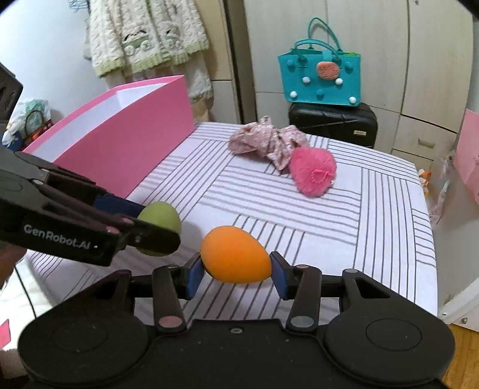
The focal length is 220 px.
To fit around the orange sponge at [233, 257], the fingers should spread 4.5 cm.
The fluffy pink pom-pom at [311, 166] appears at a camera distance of 22.5 cm.
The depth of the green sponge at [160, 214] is 16.8 cm.
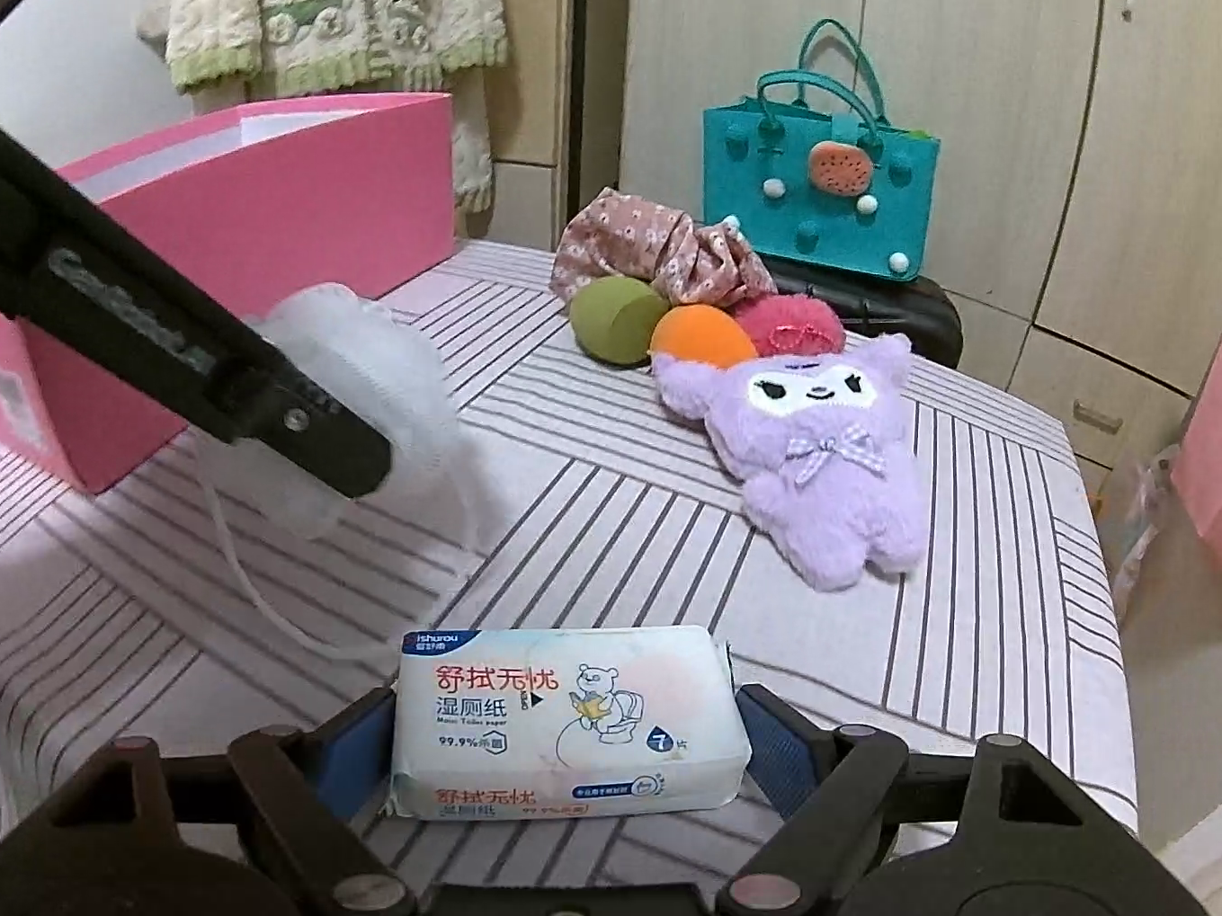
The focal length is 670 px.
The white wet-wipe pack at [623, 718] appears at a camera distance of 13.9 cm.
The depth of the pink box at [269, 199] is 24.4 cm.
